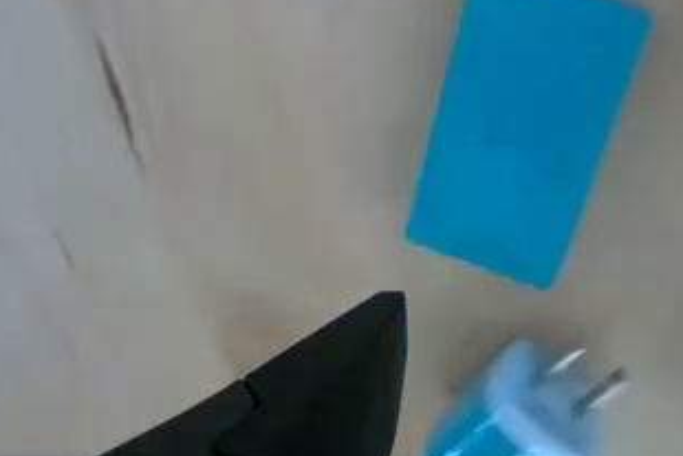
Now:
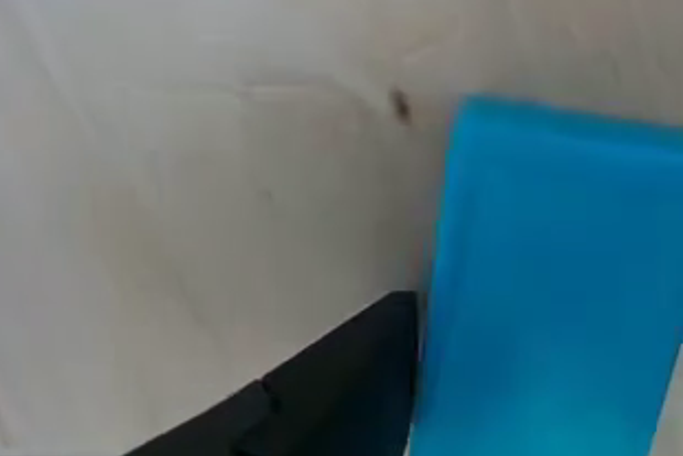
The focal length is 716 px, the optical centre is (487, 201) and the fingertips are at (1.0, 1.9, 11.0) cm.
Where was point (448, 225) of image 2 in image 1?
[461, 38]
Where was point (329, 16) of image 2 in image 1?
out of view
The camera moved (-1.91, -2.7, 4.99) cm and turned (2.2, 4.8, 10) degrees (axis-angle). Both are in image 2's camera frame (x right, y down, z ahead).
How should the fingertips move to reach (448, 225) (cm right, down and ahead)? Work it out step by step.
In image 1: (461, 38)
Lens distortion: small
With the camera's turn undone = (461, 38) rotated by (-2.2, -4.8, -10) degrees = (376, 78)
Parallax in y = 78 - 225 = -147 px
Pixels from centre = 78 - 201 = -123 px
Depth = (focal length * move down - pixels from centre * move ahead) / parallax = (716 * (-2.7) - (-123) * 4.99) / (-147) = (-1933.2 - (-613.77)) / (-147) = -1319.43 / (-147) = 9.0 cm
Right of the camera = (x - centre x) * depth / focal length = (448 - 487) * 9.0 / 716 = -0.5 cm
Down from the camera = (y - centre y) * depth / focal length = (225 - 201) * 9.0 / 716 = 0.3 cm
Offset = (right, down, depth) - fingertips = (-0.5, 0.3, 9.0) - (1.0, 1.9, 11.0) = (-1.5, -1.6, -2.0) cm
Is that point where the fingertips would close? no
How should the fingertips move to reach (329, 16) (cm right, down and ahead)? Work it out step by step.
In image 1: out of view, so can't triangulate
Estimated depth ~ 9.6 cm
Right of the camera = (x - centre x) * depth / focal length = (329 - 487) * 9.6 / 716 = -2.1 cm
Down from the camera = (y - centre y) * depth / focal length = (16 - 201) * 9.6 / 716 = -2.5 cm
Offset = (right, down, depth) - fingertips = (-2.1, -2.5, 9.6) - (1.0, 1.9, 11.0) = (-3.1, -4.4, -1.4) cm
Is that point where the fingertips would close? no
